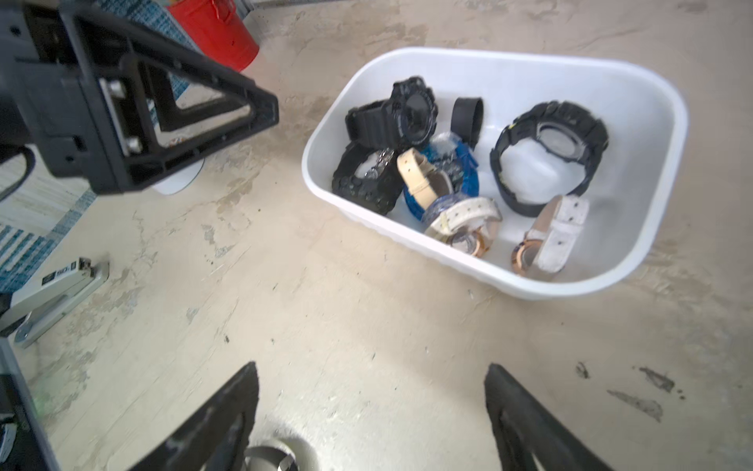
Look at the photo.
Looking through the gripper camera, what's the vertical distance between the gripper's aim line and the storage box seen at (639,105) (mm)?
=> 81 mm up
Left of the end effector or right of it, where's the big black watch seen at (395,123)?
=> right
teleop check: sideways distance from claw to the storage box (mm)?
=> 176 mm right
